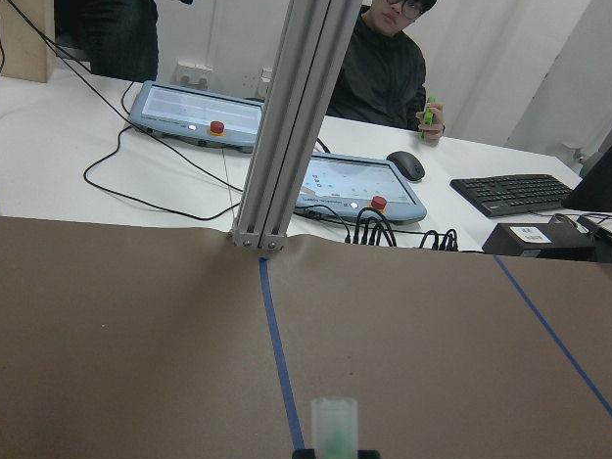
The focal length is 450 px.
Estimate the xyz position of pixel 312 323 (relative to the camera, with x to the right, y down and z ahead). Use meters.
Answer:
(0.008, 0.107, 0.515)

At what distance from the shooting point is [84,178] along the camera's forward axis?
774 millimetres

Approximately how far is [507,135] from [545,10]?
1.832 feet

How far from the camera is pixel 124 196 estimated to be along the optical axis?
76.7cm

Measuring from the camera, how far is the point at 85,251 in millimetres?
505

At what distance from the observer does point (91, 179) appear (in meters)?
0.777

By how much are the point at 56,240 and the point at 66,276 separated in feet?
0.190

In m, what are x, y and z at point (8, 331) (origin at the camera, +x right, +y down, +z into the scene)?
(-0.267, 0.092, 0.405)

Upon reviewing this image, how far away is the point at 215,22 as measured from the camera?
221.6 cm

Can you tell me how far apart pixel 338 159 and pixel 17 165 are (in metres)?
0.619

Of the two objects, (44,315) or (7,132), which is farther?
(7,132)

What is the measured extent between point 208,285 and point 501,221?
806mm

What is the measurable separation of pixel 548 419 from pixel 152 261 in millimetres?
478

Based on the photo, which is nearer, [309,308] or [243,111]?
[309,308]

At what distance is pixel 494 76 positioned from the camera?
2.261m

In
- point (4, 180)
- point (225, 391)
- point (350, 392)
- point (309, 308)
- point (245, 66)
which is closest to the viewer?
point (225, 391)

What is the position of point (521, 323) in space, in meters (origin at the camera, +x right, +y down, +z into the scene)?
(0.295, 0.129, 0.623)

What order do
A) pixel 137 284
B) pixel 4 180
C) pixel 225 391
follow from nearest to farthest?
pixel 225 391 → pixel 137 284 → pixel 4 180

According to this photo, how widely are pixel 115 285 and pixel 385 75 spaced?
1259mm

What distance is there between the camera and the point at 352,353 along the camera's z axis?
0.496 meters

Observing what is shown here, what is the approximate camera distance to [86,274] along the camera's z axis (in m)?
0.480

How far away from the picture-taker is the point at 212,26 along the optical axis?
7.305ft

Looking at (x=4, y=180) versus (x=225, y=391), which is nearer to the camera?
(x=225, y=391)
